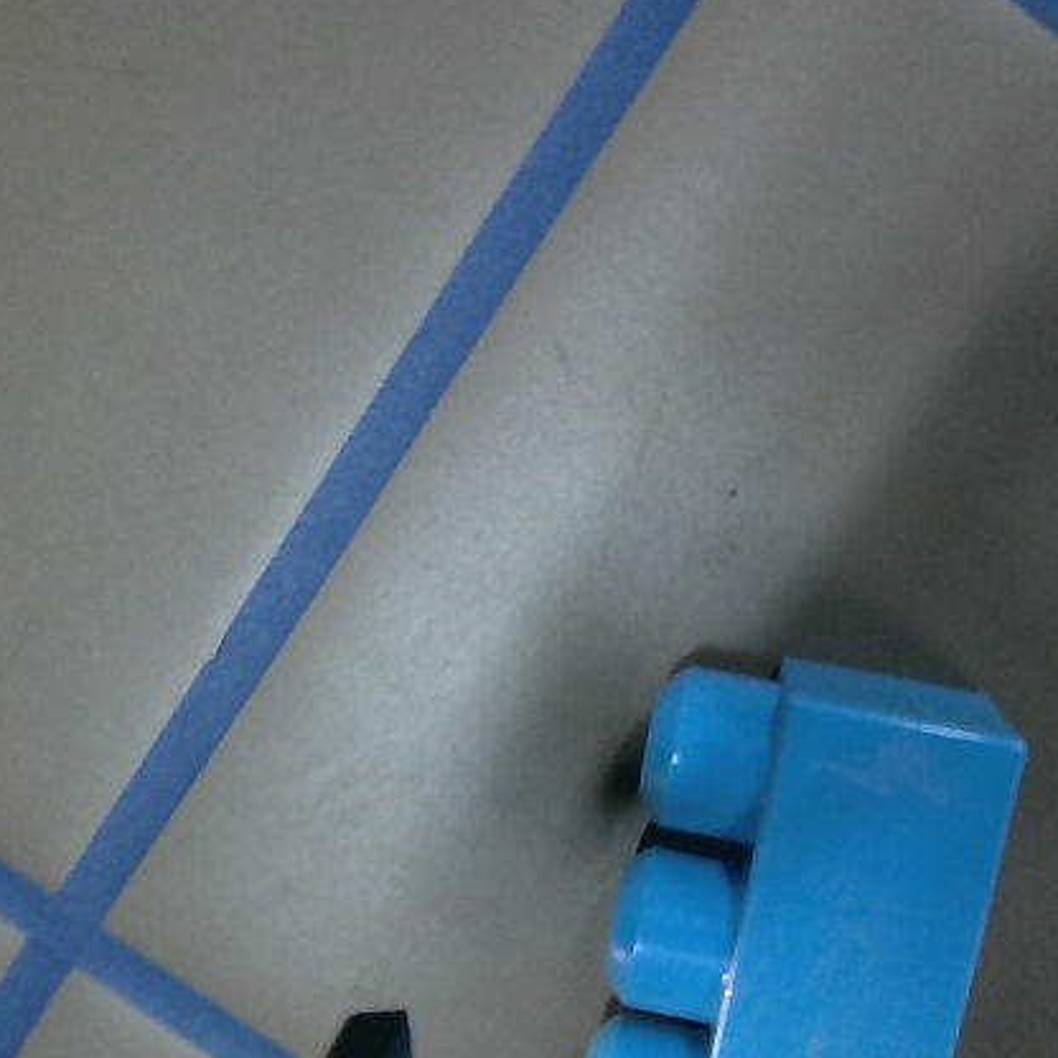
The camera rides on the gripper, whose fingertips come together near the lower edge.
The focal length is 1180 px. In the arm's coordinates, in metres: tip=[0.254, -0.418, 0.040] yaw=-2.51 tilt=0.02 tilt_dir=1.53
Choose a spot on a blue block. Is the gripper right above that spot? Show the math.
Blue block: at (799, 982)
Spot straight below the gripper: (767, 944)
Offset right in the picture: about 0.004 m
Offset up in the picture: about -0.006 m
Picture right, in the arm's axes = (cos(yaw), sin(yaw)) = (cos(-2.51), sin(-2.51)) = (-0.807, -0.590)
Picture up, in the arm's axes = (-sin(yaw), cos(yaw)) = (0.590, -0.807)
Move = offset right * picture right + offset up * picture up = 0.004 * (-0.807, -0.590) + (-0.006) * (0.590, -0.807) = (-0.007, 0.002) m
Target = tip + move = (0.254, -0.418) + (-0.007, 0.002) = (0.247, -0.416) m
Distance to move = sqrt((-0.007)^2 + 0.002^2) = 0.007 m
Lined up (within 0.02 m)? 0.007 < 0.02, so yes
